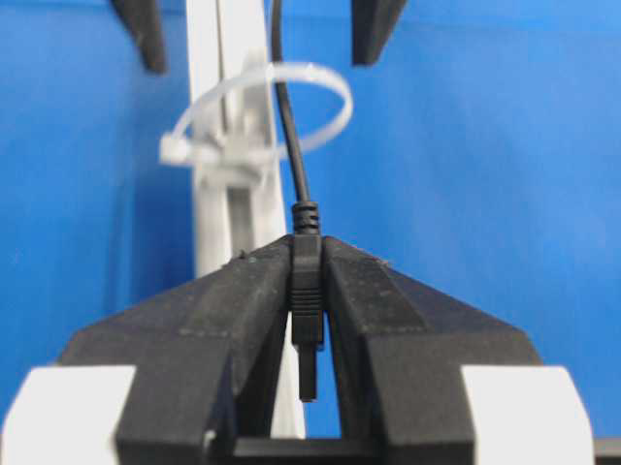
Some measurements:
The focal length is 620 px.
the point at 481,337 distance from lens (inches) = 3
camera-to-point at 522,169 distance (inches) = 10
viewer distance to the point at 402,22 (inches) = 12
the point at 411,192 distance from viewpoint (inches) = 10
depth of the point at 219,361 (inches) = 3
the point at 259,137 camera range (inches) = 8
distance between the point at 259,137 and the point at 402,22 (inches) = 5
